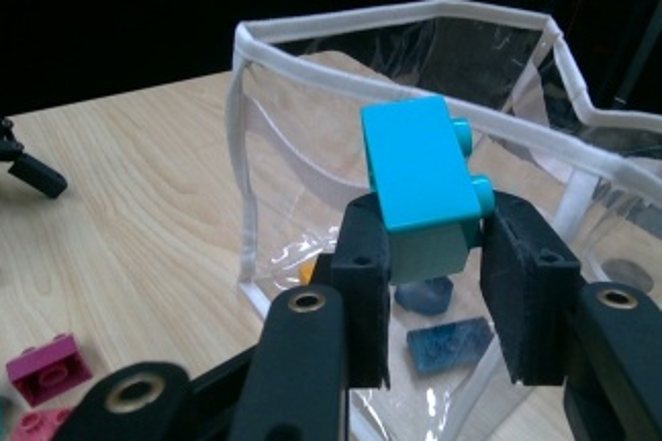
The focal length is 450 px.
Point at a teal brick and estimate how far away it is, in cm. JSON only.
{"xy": [423, 182], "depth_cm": 9.3}
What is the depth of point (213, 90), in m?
0.574
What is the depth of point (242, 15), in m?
1.420
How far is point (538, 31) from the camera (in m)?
0.316
